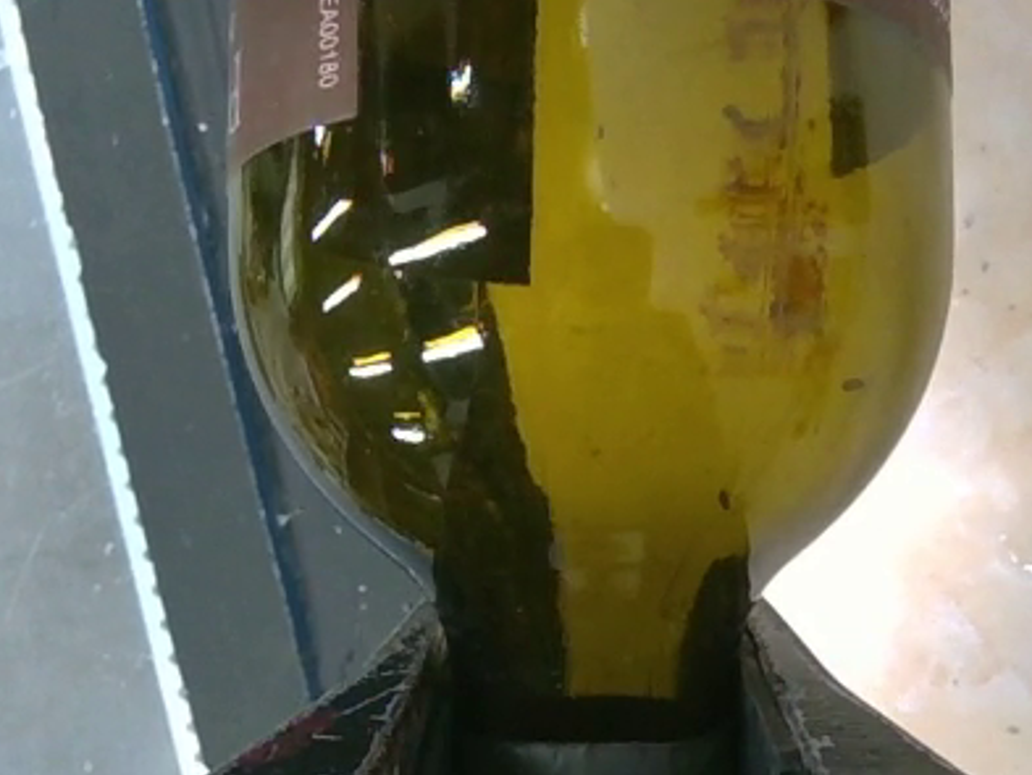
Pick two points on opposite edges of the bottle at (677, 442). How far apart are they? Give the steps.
Real size ≈ 5.6 cm
Endpoints: (292, 442), (894, 442)
Size in the image = 894 - 292 = 602 px
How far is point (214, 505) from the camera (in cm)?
33.0
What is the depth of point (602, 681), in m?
0.105
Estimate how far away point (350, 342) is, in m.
0.097
